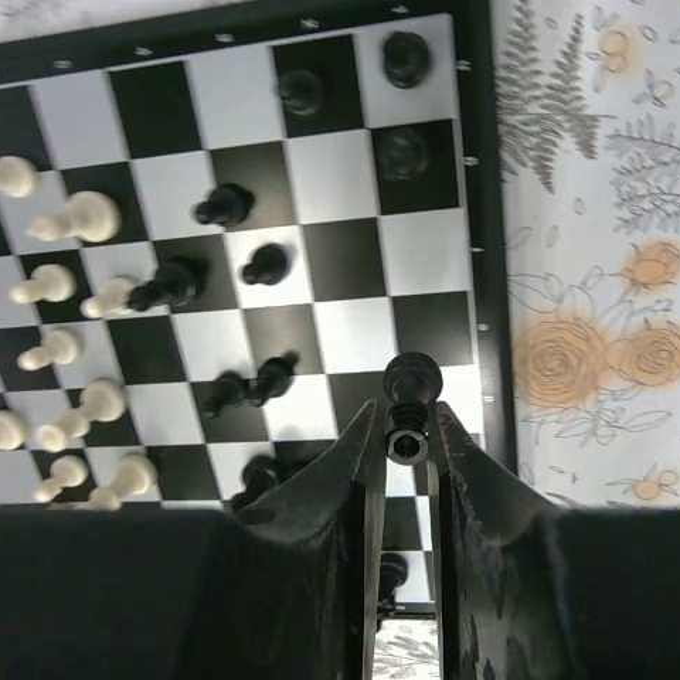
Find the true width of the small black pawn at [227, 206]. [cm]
1.6 cm
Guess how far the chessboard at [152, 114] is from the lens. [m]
0.207 m
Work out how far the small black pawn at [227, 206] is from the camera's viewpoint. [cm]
20.7 cm
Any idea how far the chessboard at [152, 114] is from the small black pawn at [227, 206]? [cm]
4.5 cm
